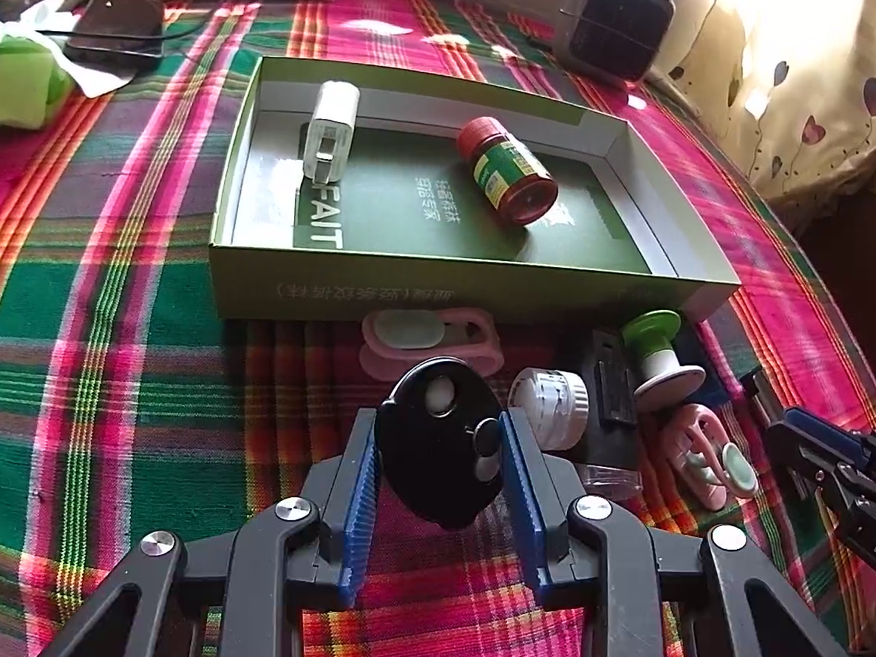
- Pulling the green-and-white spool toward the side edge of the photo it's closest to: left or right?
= right
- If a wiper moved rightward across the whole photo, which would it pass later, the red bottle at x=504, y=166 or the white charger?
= the red bottle
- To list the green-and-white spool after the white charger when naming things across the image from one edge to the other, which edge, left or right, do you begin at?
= left
